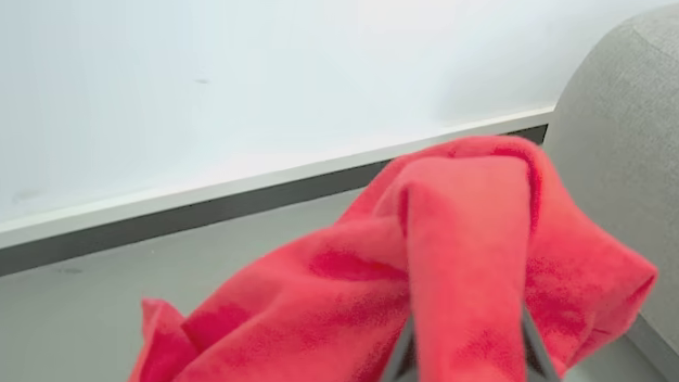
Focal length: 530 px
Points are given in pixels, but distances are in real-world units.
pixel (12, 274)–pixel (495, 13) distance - 67.7 centimetres
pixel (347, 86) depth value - 70.7 centimetres
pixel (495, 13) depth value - 71.2 centimetres
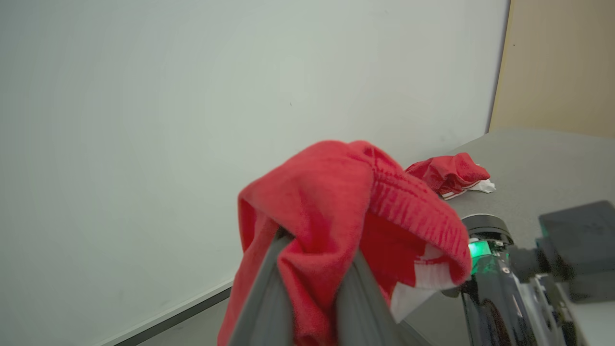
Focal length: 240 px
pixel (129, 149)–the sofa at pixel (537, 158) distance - 119.9 centimetres
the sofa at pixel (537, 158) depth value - 74.2 centimetres
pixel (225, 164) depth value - 68.0 centimetres
